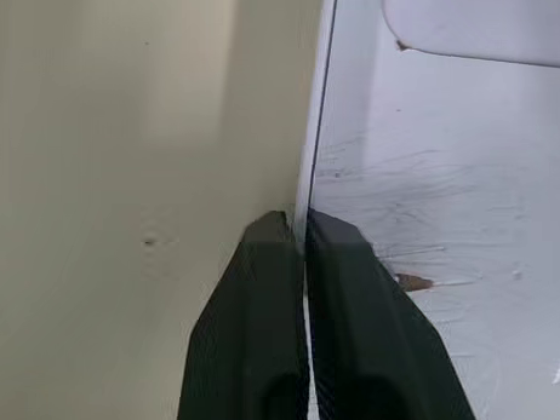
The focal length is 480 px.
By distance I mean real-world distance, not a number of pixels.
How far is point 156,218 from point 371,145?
0.05m

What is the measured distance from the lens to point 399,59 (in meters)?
0.10

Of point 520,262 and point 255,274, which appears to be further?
point 520,262

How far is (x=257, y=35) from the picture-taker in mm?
105

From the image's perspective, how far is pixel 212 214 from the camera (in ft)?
0.36

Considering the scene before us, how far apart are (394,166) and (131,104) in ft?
0.20

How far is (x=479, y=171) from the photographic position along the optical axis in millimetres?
103

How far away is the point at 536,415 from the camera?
0.11 meters

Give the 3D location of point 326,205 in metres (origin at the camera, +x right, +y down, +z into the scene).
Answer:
(0.010, -0.001, 0.101)

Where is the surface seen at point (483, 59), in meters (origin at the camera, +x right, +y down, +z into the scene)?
(0.043, -0.032, 0.102)

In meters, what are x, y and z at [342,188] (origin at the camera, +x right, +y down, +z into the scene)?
(0.013, -0.005, 0.101)

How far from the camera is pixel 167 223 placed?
109mm

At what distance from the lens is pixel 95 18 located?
10.5 centimetres

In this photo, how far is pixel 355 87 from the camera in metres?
0.10

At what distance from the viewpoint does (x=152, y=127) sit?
108 mm

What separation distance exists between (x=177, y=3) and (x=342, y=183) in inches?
2.19

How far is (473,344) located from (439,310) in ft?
0.04

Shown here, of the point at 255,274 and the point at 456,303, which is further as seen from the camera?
the point at 456,303
